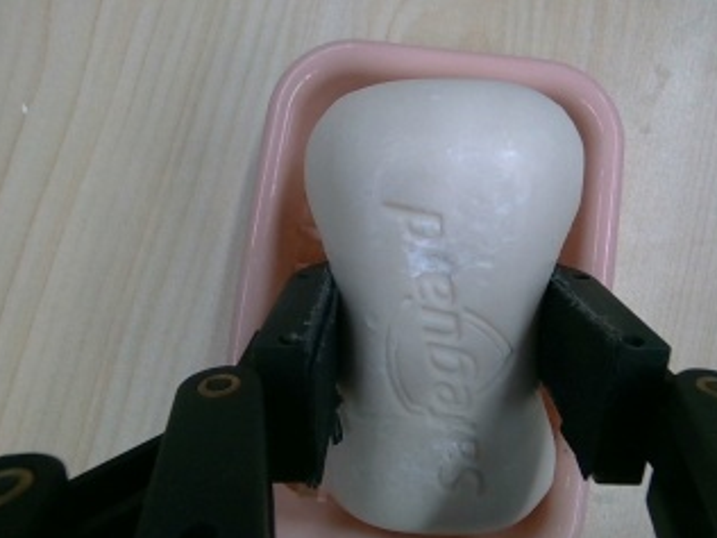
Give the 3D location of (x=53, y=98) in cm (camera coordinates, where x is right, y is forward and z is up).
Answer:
(-9.6, 16.3, 5.4)

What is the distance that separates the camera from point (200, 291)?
0.152m

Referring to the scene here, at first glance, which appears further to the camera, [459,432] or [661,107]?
[661,107]

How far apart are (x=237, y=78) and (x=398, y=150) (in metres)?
0.101

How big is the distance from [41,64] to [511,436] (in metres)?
0.178

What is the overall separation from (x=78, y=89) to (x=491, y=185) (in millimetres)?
147

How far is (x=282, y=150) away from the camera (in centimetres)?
12.0

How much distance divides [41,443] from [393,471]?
0.127 m

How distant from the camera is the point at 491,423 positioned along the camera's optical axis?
7.6 centimetres

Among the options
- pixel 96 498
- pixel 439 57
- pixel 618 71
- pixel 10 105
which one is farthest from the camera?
pixel 10 105

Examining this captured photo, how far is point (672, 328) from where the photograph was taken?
13.5cm

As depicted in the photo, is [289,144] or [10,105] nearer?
[289,144]

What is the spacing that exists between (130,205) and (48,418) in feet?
0.225

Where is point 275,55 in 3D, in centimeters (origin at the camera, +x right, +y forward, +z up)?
(-2.6, 15.6, 6.7)

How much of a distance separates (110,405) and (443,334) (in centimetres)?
12.0

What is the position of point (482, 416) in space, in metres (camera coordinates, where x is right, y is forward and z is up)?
(0.020, 0.076, -0.023)

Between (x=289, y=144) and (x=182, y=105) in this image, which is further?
(x=182, y=105)

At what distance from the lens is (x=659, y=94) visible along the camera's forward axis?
141 mm

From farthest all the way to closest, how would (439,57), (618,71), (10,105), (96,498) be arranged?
(10,105)
(618,71)
(439,57)
(96,498)

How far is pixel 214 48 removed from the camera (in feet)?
0.519

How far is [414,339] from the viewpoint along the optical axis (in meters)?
0.076

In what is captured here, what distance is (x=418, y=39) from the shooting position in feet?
0.495

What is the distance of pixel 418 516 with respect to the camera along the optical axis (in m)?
0.078
